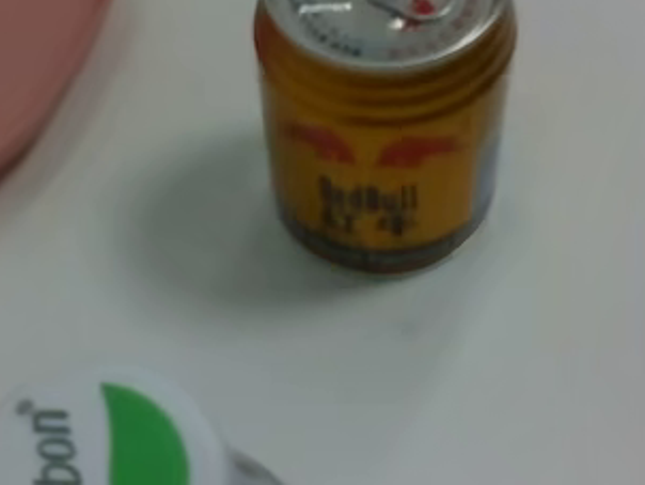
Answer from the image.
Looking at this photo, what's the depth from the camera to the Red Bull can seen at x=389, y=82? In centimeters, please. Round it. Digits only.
27
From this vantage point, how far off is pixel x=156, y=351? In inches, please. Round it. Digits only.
13
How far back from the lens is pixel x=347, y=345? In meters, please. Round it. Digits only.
0.34
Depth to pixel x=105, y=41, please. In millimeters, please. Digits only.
394
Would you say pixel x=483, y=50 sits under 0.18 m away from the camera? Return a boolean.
False
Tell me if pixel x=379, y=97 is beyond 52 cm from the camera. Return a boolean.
False
